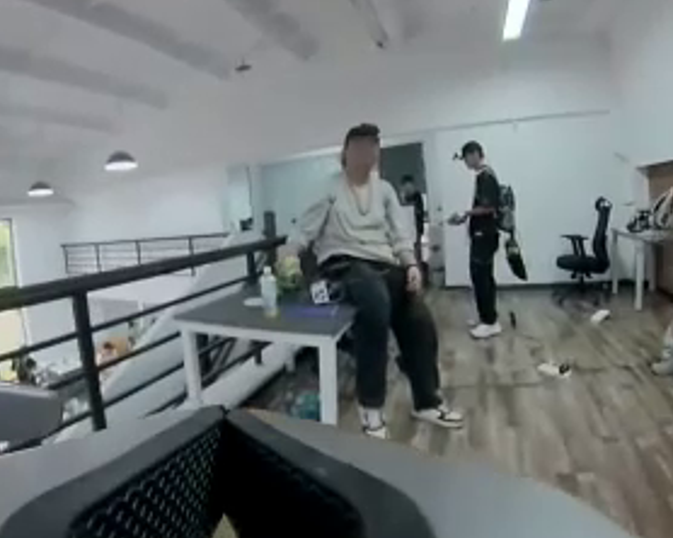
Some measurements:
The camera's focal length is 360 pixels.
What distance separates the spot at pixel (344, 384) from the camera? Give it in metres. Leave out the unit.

2.53

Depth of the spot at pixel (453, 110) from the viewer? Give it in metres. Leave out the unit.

4.58

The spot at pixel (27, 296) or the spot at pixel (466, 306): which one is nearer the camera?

spot at pixel (27, 296)

